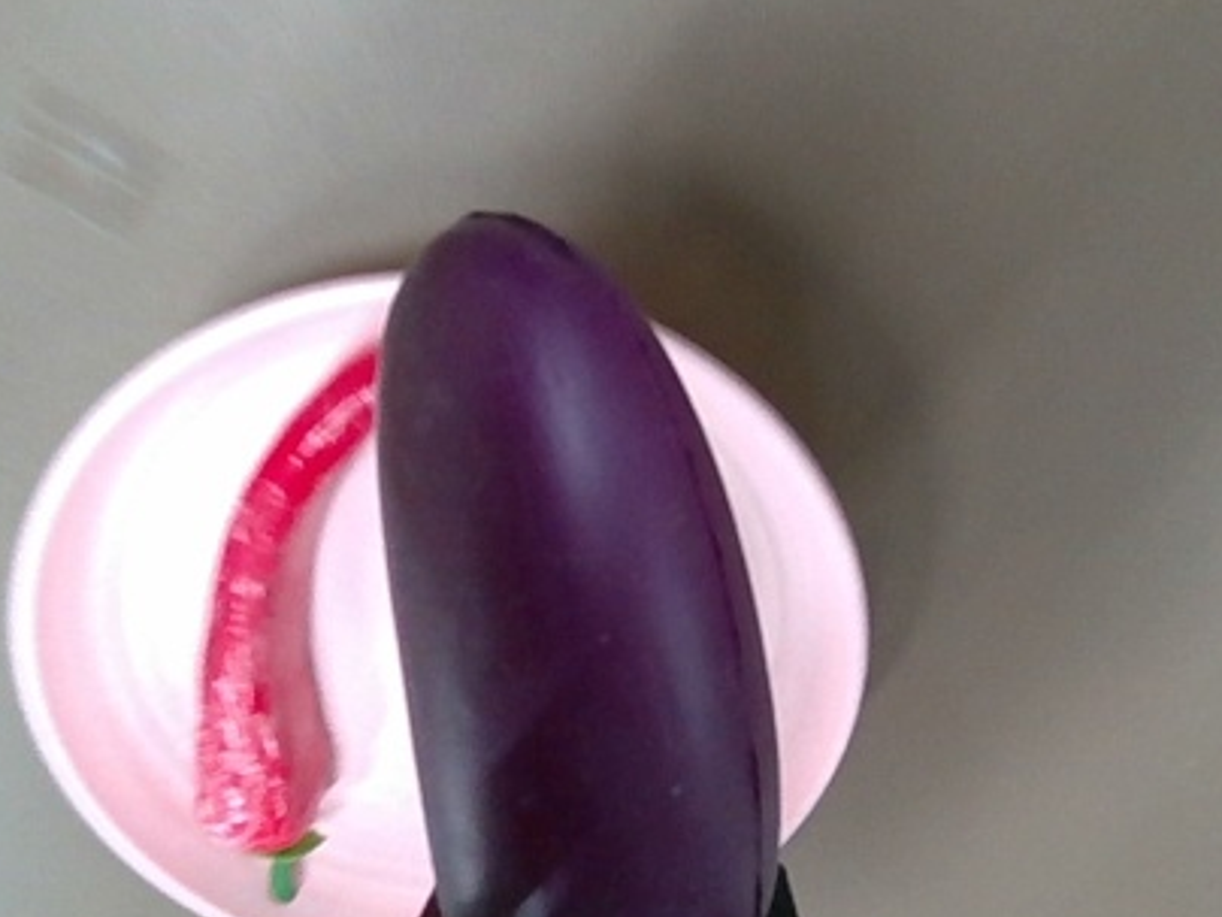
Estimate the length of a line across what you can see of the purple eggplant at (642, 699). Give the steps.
Real size ≈ 3.7 cm
Edges: (413, 725), (767, 686)
Apparent size = √((767 - 413)² + (725 - 686)²) = 356 px
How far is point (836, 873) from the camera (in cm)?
35.1
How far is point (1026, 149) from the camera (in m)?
0.260
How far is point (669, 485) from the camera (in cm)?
11.4
